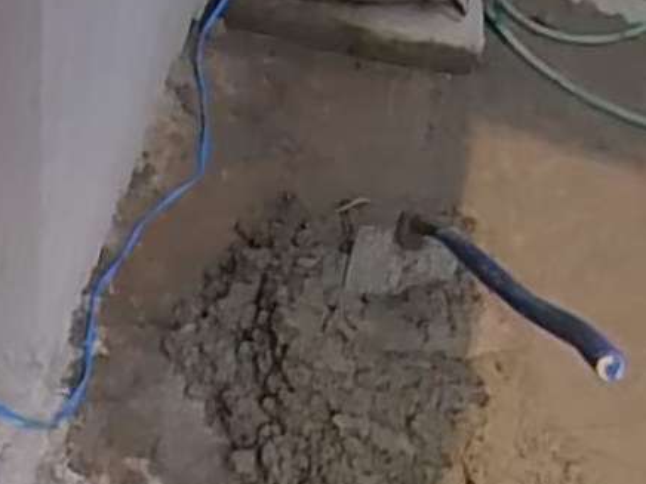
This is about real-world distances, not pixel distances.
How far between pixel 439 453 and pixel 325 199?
59.8 centimetres

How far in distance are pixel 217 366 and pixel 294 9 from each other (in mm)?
731

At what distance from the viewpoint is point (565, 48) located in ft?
6.539

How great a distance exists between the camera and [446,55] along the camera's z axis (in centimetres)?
194.1

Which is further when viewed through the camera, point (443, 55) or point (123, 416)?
point (443, 55)

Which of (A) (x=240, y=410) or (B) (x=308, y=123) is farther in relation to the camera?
(B) (x=308, y=123)

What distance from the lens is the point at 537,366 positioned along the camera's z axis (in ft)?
5.004

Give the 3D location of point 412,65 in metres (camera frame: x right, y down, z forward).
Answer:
(0.167, -0.332, 1.964)

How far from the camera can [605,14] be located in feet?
6.575

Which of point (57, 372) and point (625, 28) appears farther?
point (625, 28)

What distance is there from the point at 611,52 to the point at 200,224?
0.840 meters

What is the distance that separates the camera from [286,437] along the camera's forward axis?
4.775 feet

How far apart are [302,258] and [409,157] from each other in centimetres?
38.4

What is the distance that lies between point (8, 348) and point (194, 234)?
0.538m

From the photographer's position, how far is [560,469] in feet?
4.883

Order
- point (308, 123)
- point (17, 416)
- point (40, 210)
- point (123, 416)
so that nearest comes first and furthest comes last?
point (40, 210), point (17, 416), point (123, 416), point (308, 123)

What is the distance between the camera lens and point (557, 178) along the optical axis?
185.5 centimetres

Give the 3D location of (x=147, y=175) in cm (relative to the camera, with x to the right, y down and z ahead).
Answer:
(-30.4, -11.6, 177.5)

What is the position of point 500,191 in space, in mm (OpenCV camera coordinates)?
(305, -88, 1823)

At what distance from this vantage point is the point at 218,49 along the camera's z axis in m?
1.929

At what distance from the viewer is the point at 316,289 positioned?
1.525 metres

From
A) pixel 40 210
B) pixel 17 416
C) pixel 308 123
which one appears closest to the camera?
pixel 40 210

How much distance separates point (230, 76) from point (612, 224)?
0.724m
